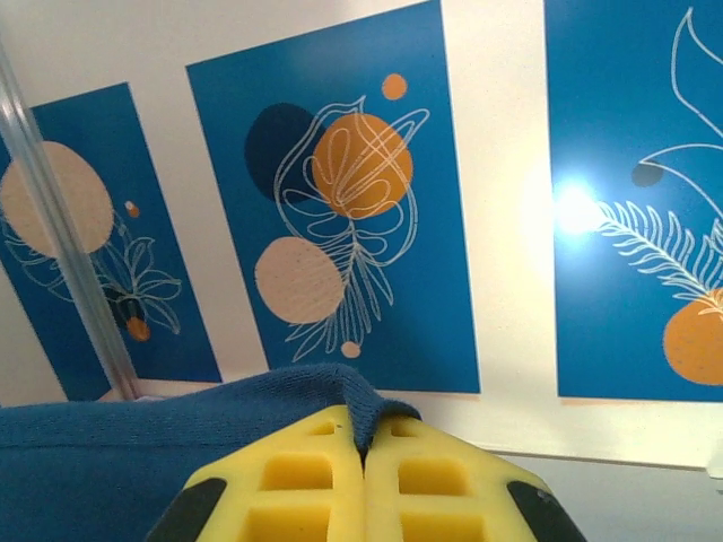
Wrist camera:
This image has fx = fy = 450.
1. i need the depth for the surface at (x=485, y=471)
6.5 centimeters
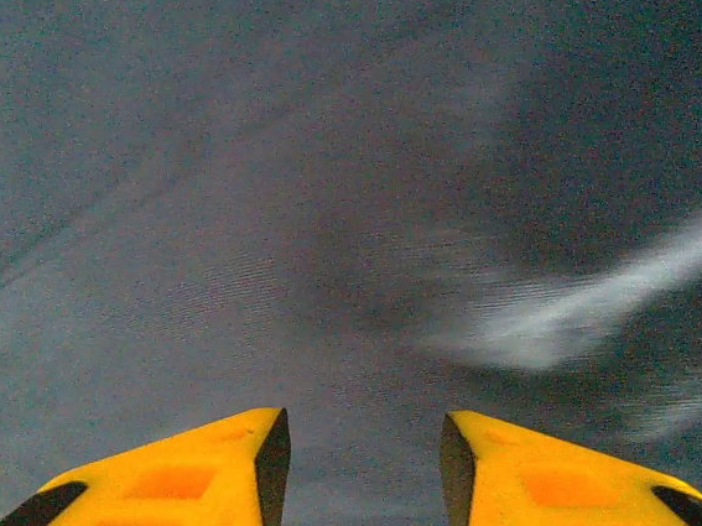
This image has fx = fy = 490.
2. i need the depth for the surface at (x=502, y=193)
8.4 centimeters
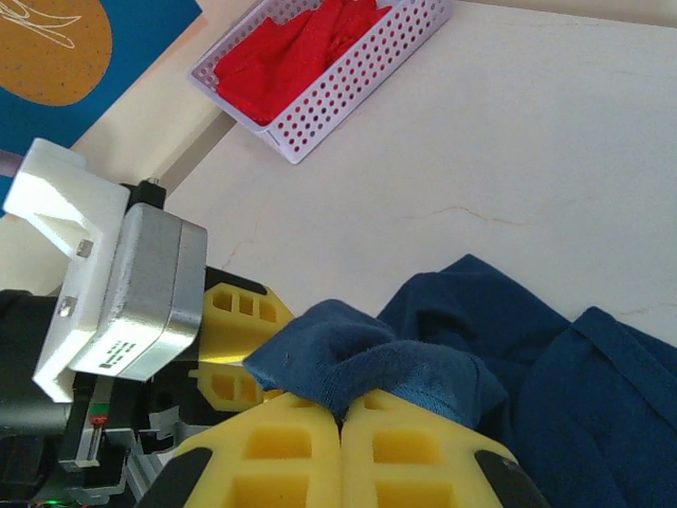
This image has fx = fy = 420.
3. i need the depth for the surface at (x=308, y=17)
65.0 centimeters
